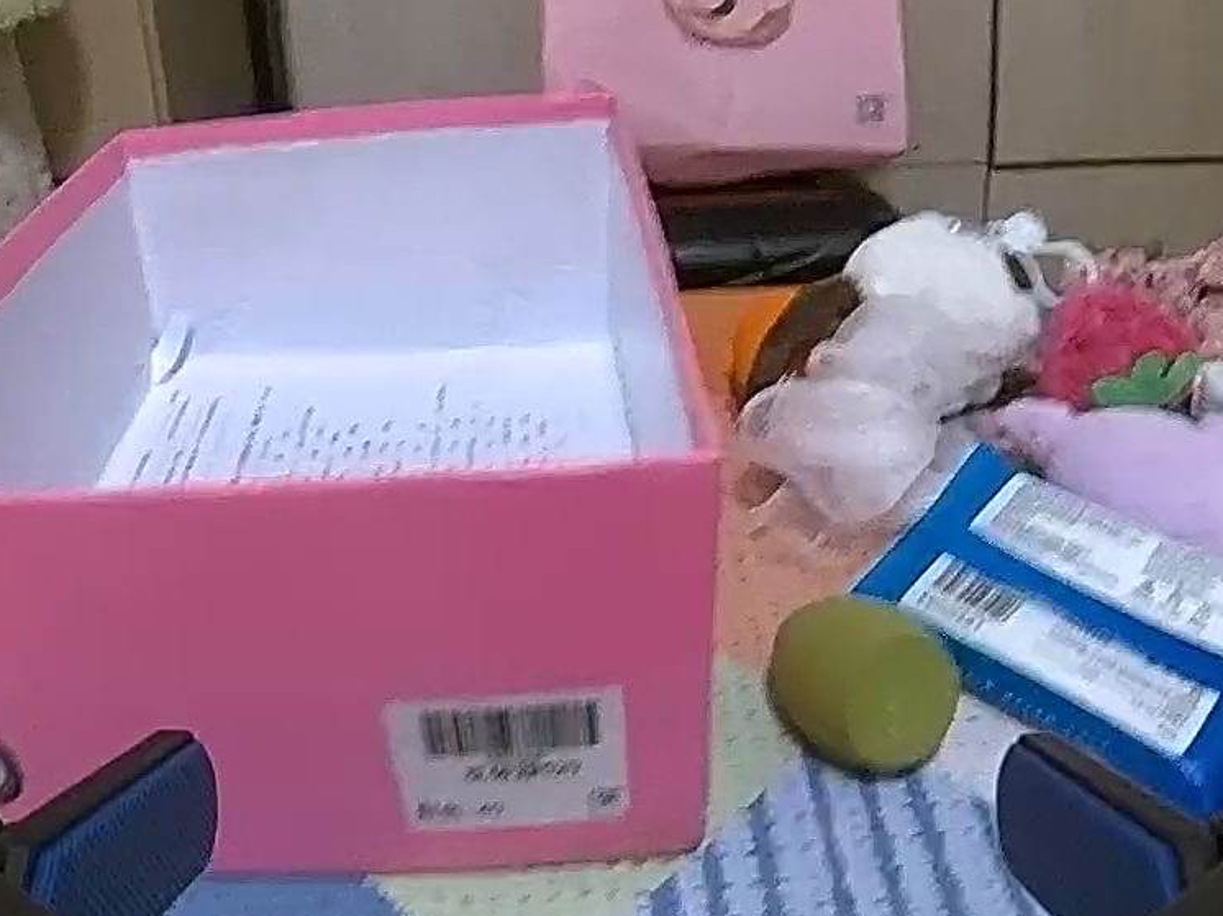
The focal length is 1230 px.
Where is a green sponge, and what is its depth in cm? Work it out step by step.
Position in the image: (864, 680)
Opposite edges: (771, 650), (952, 722)
Size in the image = √((952 − 771)² + (722 − 650)²) = 195 px
Actual size ≈ 5.0 cm
Depth = focal length × actual size / size in the image = 1230 × 5.0 / 195 = 31.5 cm
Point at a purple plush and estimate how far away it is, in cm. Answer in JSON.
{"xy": [1189, 472], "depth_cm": 35.8}
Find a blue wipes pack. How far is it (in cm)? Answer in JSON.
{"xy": [1107, 620], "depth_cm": 31.2}
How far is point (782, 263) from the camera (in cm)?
101.4
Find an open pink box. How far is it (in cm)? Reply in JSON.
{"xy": [254, 595], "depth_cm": 23.3}
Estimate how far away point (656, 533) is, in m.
0.231
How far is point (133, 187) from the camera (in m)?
0.475
